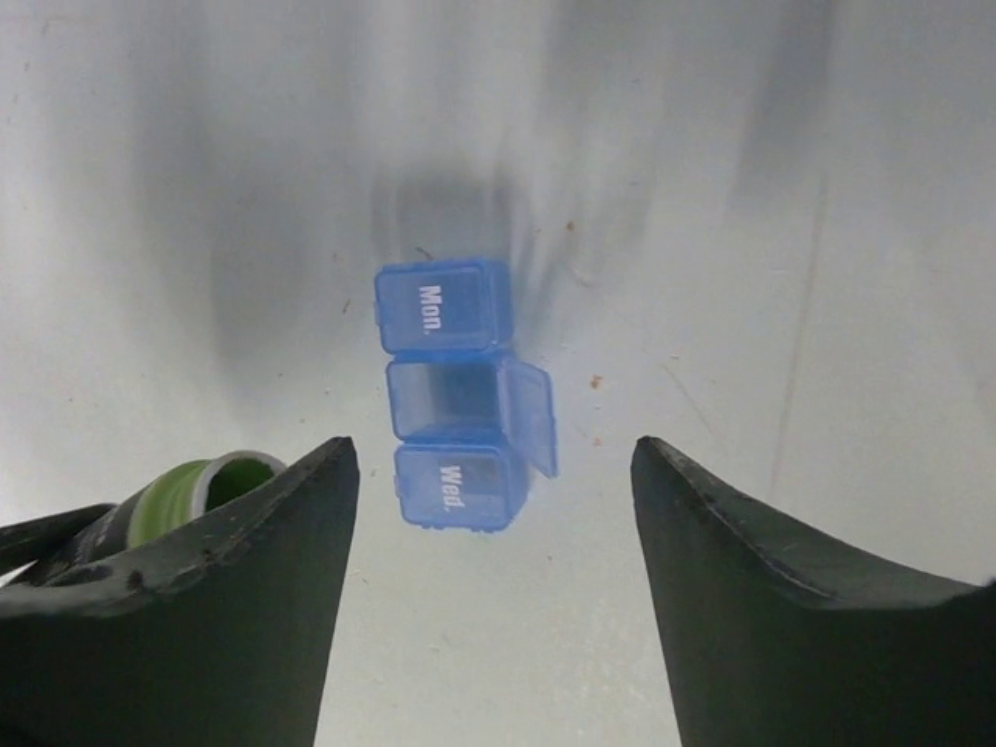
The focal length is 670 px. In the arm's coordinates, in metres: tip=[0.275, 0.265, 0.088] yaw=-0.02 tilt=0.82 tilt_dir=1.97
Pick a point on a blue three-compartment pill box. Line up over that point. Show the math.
Blue three-compartment pill box: pixel (470, 396)
Going straight down, the gripper lands at: (586, 397)
Gap right in the image ≈ -0.035 m
Gap up in the image ≈ -0.001 m
Image right, in the arm's axes = (cos(yaw), sin(yaw)) = (cos(-0.02), sin(-0.02)) = (1.000, -0.020)
Image up, in the arm's axes = (-sin(yaw), cos(yaw)) = (0.020, 1.000)
Move = gap right × image right + gap up × image up = -0.035 × (1.000, -0.020) + (-0.001) × (0.020, 1.000) = (-0.035, 0.000) m
Goal = tip + move = (0.275, 0.265) + (-0.035, 0.000) = (0.240, 0.265) m
Distance to move = √((-0.035)² + 0.000²) = 0.035 m
Already lined up (within 0.02 m)? 0.035 ≥ 0.02, so no
